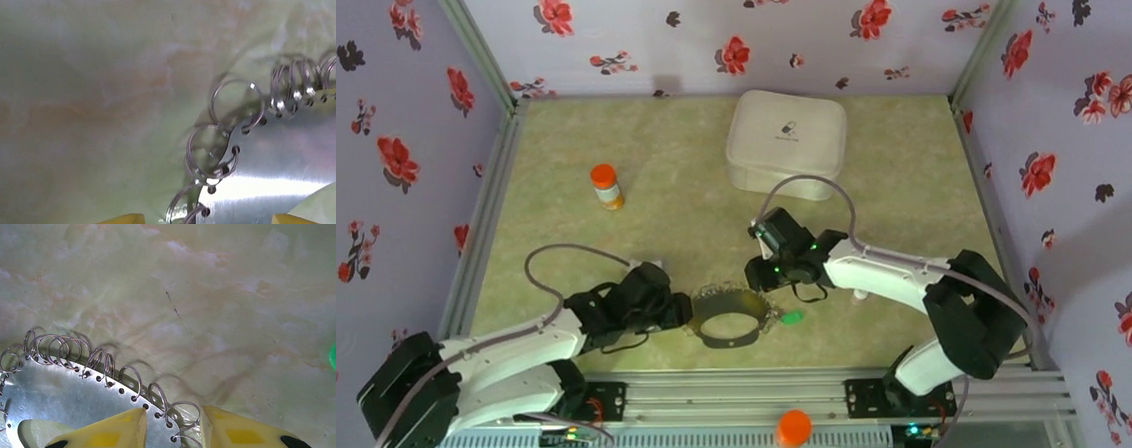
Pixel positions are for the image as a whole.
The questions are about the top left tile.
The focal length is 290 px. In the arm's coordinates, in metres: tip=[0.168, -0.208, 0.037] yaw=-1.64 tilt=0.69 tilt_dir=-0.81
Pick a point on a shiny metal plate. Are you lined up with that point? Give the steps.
Shiny metal plate: at (316, 156)
Going straight down, the gripper lands at: (175, 190)
Offset right in the picture ≈ 0.080 m
Offset up in the picture ≈ 0.010 m
Picture right, in the arm's axes = (cos(yaw), sin(yaw)) = (cos(-1.64), sin(-1.64)) = (-0.069, -0.998)
Picture up, in the arm's axes = (-sin(yaw), cos(yaw)) = (0.998, -0.069)
Move = offset right · picture right + offset up · picture up = 0.080 · (-0.069, -0.998) + 0.010 · (0.998, -0.069) = (0.004, -0.081) m
New position = tip + move = (0.168, -0.208) + (0.004, -0.081) = (0.172, -0.289) m
Distance to move = √(0.004² + (-0.081)²) = 0.081 m
Lined up (within 0.02 m)? 0.081 ≥ 0.02, so no
